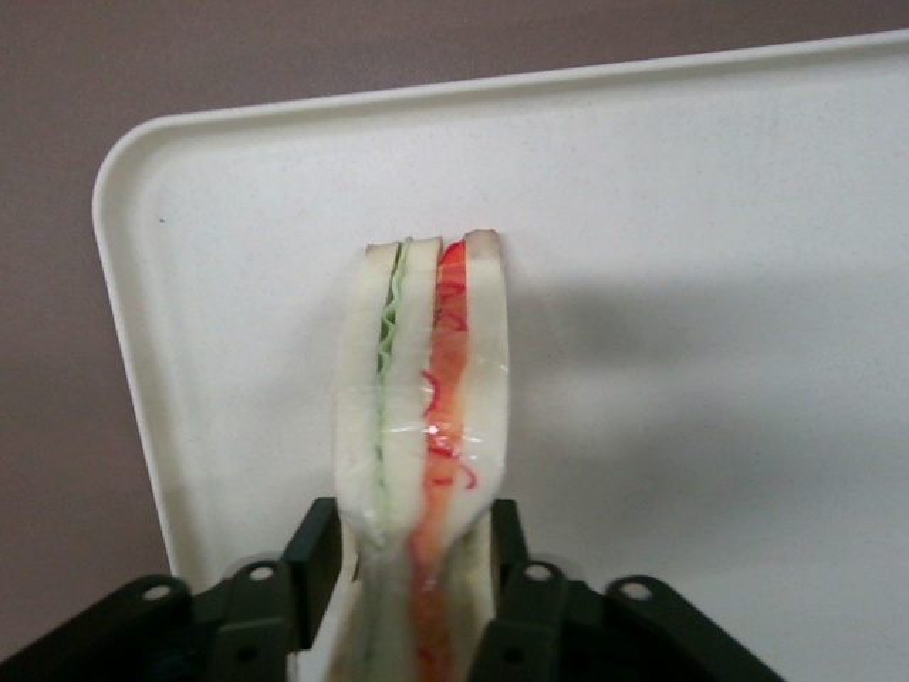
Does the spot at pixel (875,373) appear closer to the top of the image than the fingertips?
yes

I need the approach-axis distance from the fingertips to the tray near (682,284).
0.043 m

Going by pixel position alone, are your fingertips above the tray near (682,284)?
no

